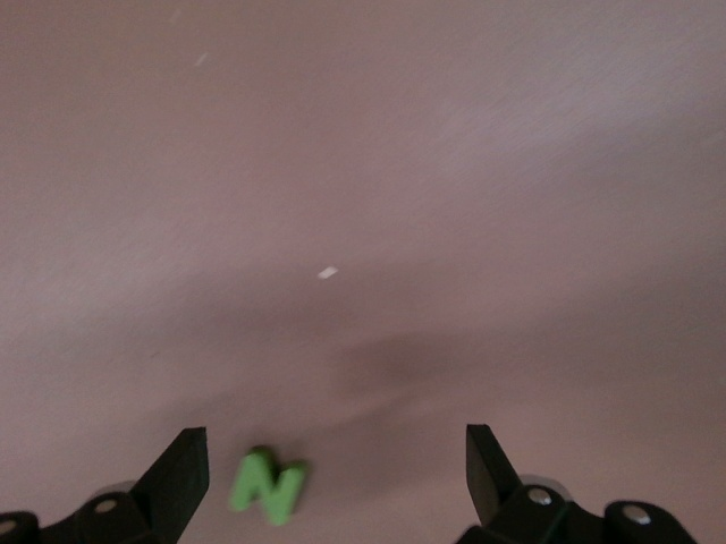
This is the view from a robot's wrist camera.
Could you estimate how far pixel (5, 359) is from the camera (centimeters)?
about 22 centimeters
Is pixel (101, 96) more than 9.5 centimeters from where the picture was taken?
yes
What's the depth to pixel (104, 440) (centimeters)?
about 22 centimeters
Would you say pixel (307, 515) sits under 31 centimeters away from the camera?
yes
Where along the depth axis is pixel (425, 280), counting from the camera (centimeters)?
about 20 centimeters
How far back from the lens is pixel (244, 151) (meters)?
about 0.20 meters
